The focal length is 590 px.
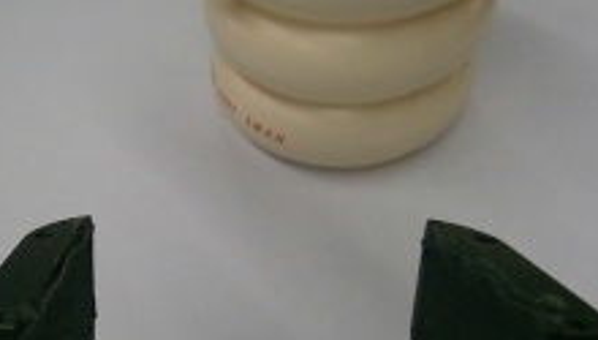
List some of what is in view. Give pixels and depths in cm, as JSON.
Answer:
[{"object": "cup", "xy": [357, 17], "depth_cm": 18.0}]

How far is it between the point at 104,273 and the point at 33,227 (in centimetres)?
3.9

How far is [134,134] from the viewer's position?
0.249 m

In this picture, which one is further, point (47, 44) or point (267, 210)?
point (47, 44)

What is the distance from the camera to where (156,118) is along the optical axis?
25.6 cm

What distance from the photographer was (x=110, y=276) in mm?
204

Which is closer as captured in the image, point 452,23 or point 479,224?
point 452,23

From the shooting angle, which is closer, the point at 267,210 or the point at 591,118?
the point at 267,210

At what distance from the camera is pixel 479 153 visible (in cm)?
24.2

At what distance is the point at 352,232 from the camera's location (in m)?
0.218

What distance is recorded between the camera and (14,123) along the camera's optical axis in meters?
0.255

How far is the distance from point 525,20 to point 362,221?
0.459 ft

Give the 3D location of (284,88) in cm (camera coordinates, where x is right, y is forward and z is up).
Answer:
(-0.6, 20.4, 2.7)

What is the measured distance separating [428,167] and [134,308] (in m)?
0.123

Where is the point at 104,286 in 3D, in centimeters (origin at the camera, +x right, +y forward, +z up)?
(-6.9, 20.1, -4.2)

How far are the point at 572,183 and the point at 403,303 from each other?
8.2cm

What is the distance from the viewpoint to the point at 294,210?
0.223 meters

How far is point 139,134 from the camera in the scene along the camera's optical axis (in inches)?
9.81
